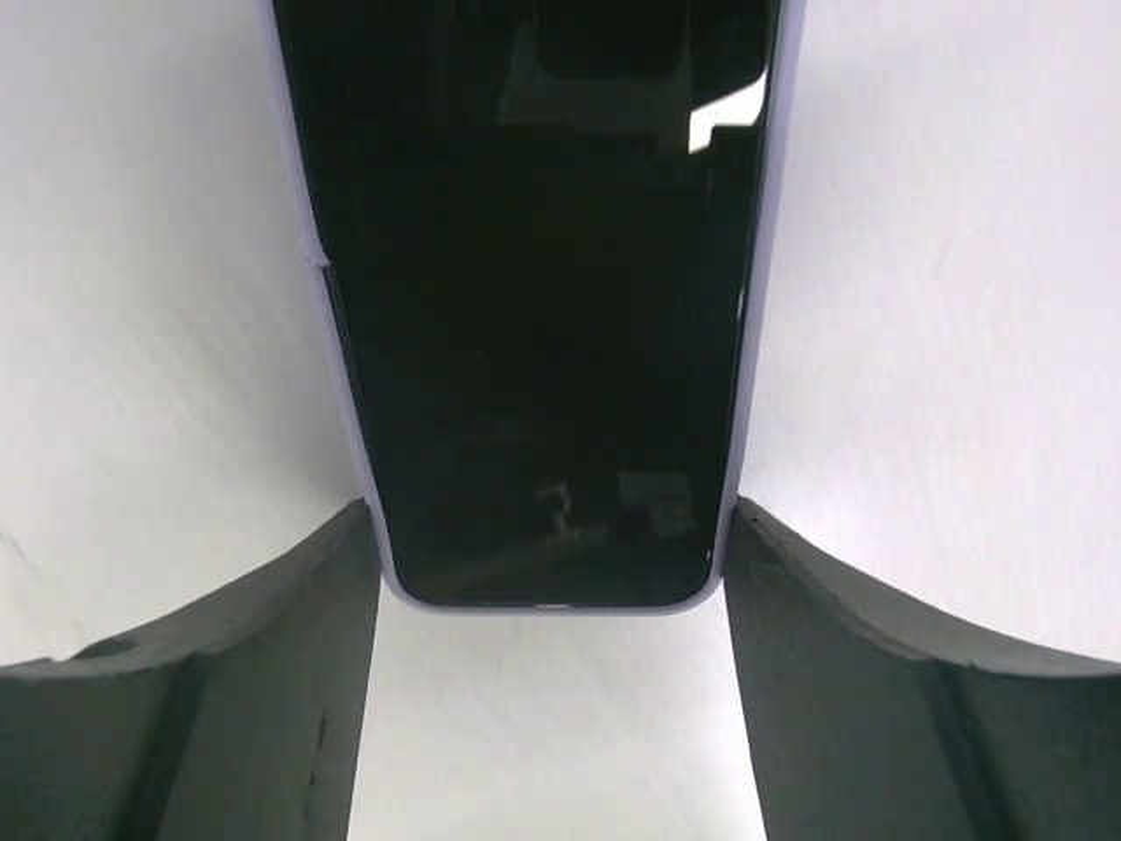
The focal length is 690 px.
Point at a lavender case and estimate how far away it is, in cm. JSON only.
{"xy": [543, 279], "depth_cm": 10.6}
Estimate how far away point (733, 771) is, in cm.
20.6
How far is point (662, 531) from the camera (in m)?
0.134
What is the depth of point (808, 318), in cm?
12.9
